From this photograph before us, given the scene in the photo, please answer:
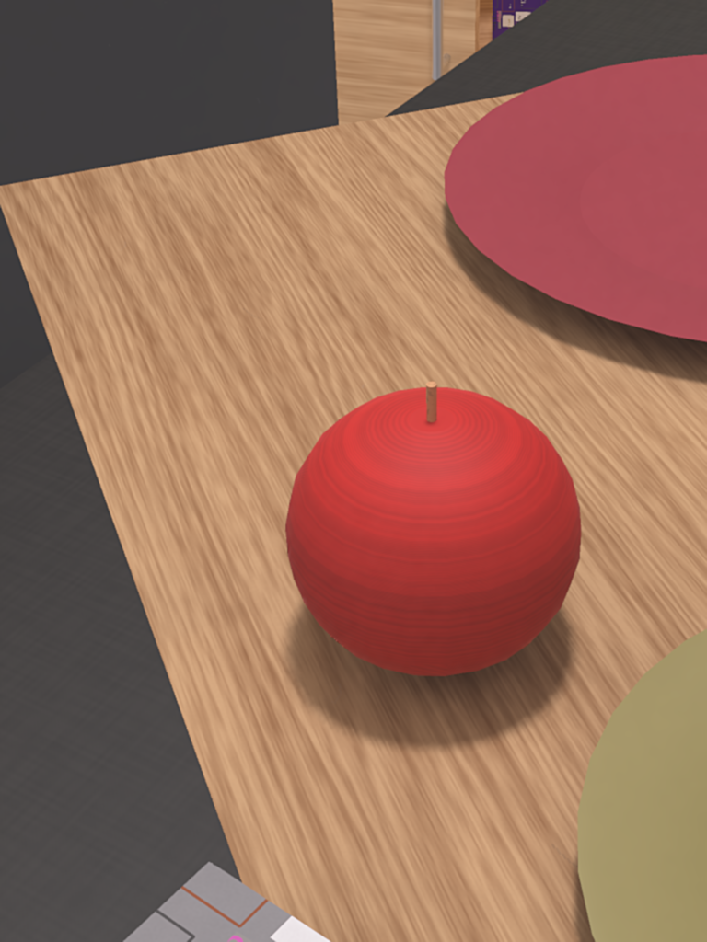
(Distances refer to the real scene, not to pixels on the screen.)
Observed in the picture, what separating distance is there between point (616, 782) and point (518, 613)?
0.05 meters

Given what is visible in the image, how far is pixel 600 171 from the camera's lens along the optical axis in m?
0.63

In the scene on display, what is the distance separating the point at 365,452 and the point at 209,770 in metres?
0.09

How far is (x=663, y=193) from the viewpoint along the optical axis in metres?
0.61

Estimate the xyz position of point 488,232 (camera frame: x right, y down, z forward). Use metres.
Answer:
(0.050, -0.088, 0.566)

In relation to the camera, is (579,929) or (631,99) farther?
(631,99)

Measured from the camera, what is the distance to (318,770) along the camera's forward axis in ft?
1.23

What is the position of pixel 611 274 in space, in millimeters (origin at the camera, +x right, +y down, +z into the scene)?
(92, -70, 546)

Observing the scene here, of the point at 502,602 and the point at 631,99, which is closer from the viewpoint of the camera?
the point at 502,602

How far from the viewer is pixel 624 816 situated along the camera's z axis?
13.52 inches

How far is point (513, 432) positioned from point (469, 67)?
1.319 ft

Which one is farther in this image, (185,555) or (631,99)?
(631,99)

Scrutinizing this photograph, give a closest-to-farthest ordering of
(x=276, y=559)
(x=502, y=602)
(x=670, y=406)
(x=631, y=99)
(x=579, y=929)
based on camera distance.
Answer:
(x=579, y=929) → (x=502, y=602) → (x=276, y=559) → (x=670, y=406) → (x=631, y=99)

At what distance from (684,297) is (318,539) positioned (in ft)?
0.71

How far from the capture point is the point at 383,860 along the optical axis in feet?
1.16

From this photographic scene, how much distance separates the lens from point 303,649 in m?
0.41

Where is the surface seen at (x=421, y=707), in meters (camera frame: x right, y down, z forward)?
(0.017, 0.061, 0.392)

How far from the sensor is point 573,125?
64.8cm

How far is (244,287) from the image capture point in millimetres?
570

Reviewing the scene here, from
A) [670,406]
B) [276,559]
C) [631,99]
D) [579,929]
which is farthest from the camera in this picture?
[631,99]

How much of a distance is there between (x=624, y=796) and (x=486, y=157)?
0.34m

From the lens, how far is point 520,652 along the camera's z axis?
0.41 meters

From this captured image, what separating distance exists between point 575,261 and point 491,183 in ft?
0.22
